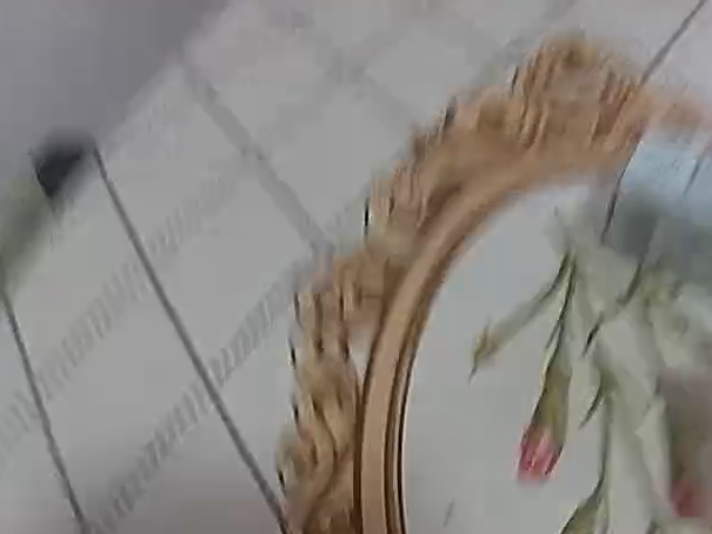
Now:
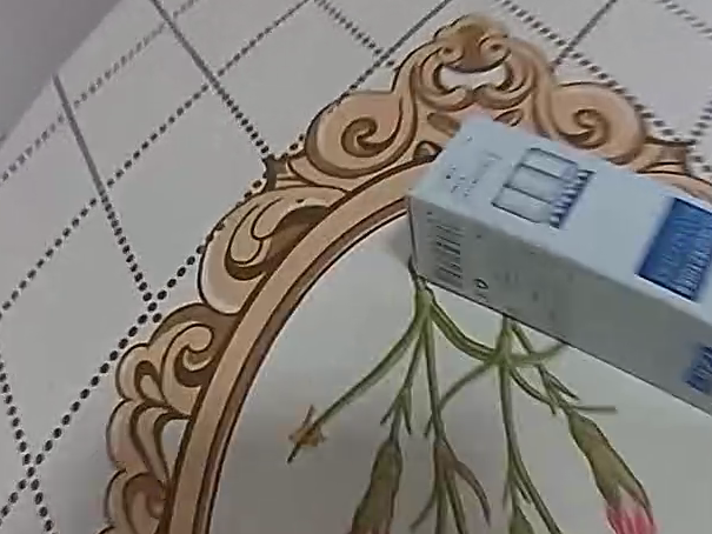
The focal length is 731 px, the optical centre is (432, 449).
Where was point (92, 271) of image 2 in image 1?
[252, 222]
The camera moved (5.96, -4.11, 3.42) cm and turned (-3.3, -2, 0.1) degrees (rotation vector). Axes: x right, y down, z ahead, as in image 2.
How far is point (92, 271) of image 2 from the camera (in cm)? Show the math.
Match in image 1: (252, 222)
Lens distortion: too large to triangulate
Estimated depth ≈ 23.4 cm
